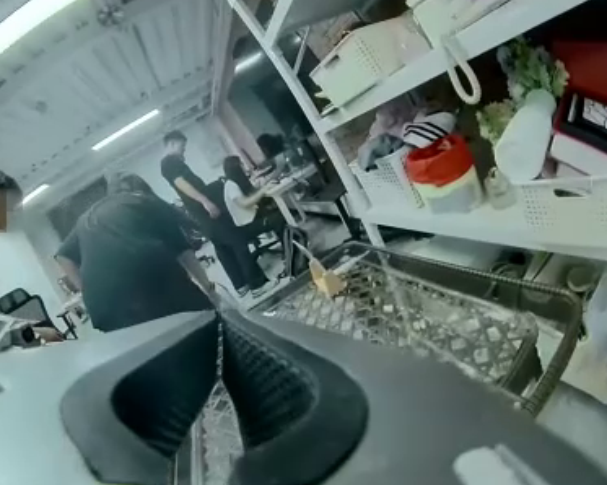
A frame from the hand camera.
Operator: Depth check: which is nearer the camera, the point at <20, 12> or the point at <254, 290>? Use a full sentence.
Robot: When the point at <20, 12> and the point at <254, 290> are compared by distance to the camera, the closer is the point at <20, 12>.
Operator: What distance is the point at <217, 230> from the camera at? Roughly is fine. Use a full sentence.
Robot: In camera coordinates, the point at <217, 230> has a depth of 2.08 m.
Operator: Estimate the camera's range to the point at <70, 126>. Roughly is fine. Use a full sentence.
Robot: The point at <70, 126> appears at a camera distance of 2.10 m.
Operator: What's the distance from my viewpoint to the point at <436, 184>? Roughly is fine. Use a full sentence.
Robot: The photo places the point at <436, 184> at a depth of 0.67 m.
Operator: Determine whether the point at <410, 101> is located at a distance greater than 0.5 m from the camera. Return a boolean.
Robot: True
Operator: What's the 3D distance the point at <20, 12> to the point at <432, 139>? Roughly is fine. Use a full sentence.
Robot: The segment joining the point at <20, 12> and the point at <432, 139> has a length of 2.08 m.
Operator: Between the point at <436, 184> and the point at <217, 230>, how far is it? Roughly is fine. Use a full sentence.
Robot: The distance separating the point at <217, 230> and the point at <436, 184> is roughly 1.80 m.
